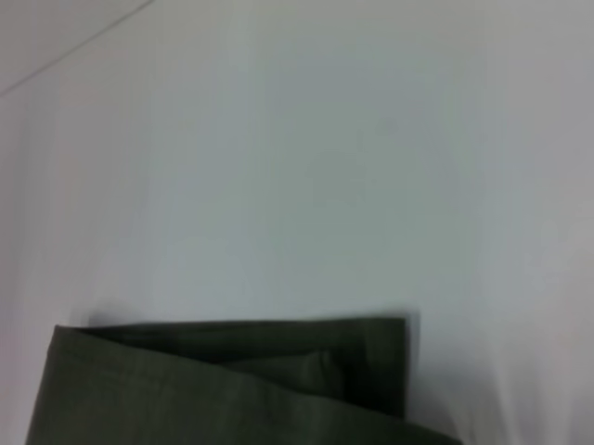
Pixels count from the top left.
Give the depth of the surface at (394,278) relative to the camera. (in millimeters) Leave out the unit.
241

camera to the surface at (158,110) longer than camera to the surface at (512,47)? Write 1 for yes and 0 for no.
1

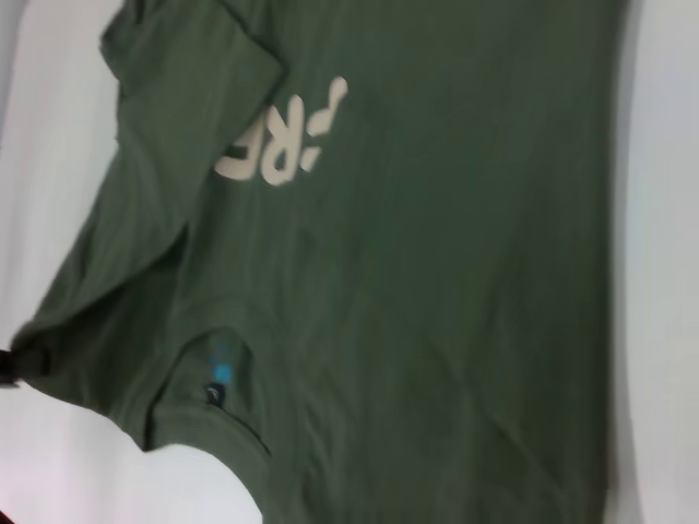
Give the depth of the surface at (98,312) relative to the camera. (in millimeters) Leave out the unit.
503

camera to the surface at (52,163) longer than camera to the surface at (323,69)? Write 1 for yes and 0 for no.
1

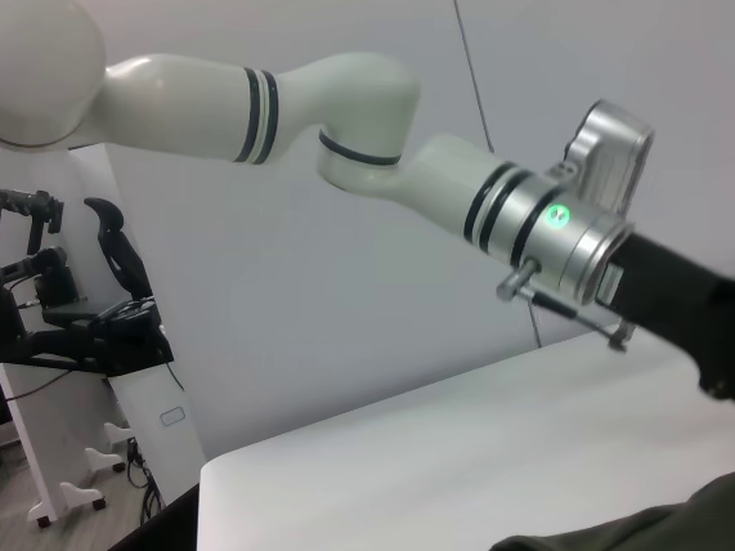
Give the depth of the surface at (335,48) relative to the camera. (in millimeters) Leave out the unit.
845

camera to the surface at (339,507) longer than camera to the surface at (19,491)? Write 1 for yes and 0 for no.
0

